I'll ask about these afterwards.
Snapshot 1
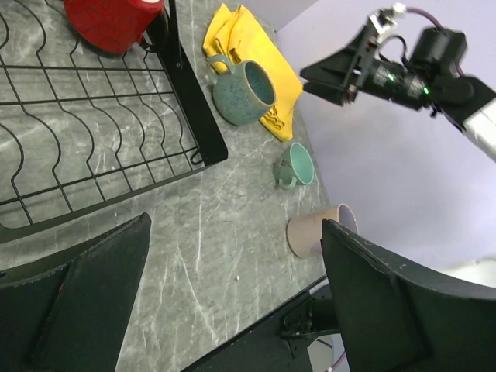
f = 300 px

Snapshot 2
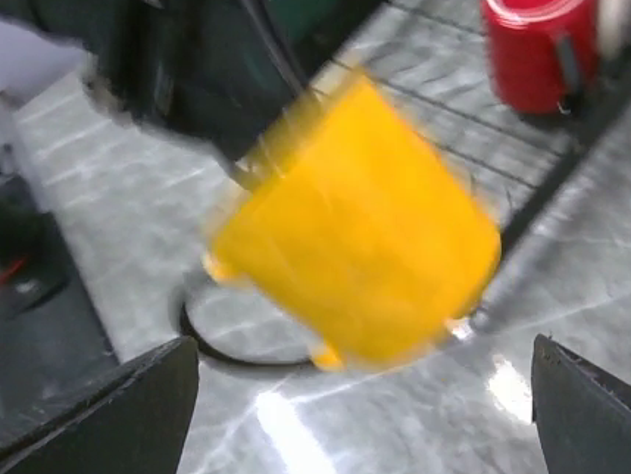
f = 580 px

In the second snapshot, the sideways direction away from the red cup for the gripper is left.
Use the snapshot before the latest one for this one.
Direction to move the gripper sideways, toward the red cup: left.
